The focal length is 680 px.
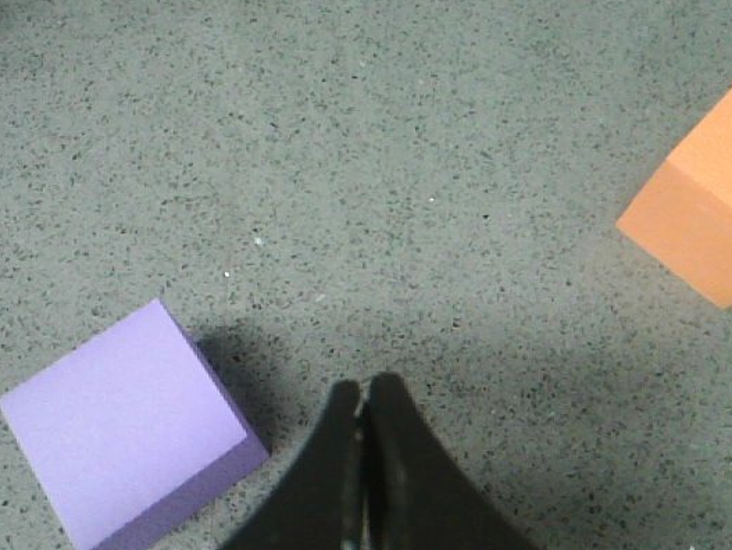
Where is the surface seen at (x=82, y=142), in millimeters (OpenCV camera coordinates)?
(-138, -65, 333)

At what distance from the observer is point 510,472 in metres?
0.283

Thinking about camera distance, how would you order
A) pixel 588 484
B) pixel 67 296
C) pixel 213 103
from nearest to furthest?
pixel 588 484 → pixel 67 296 → pixel 213 103

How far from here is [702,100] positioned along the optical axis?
1.136 feet

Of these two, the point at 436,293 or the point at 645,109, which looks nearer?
the point at 436,293

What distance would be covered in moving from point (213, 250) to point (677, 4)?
0.280m

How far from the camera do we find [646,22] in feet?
1.191

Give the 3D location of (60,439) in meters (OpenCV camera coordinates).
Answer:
(-0.099, 0.053, 0.226)

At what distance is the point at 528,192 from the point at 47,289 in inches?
8.87

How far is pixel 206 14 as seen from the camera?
361 mm

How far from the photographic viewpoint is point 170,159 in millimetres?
331

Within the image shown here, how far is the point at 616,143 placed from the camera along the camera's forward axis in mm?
337

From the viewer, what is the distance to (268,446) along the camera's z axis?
286mm

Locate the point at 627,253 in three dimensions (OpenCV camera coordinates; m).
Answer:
(0.120, -0.010, 0.317)

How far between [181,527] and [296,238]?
0.425 ft

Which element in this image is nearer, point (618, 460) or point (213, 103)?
point (618, 460)

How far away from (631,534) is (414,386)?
10.1 cm

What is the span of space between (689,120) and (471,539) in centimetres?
32.8

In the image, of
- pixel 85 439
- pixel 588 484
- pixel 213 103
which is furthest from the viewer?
pixel 213 103

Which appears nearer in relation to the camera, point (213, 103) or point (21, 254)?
point (21, 254)

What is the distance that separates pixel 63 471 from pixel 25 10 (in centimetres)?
25.9

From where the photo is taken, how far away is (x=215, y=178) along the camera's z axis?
0.327m

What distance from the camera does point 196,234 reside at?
31.7 cm
